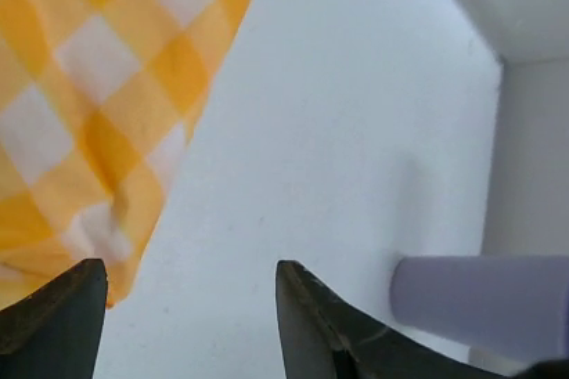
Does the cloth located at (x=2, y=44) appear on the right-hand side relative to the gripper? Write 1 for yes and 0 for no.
0
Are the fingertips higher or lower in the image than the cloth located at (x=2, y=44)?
lower
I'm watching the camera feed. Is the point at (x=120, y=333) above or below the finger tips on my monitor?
below
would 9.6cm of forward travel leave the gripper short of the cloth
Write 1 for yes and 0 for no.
0
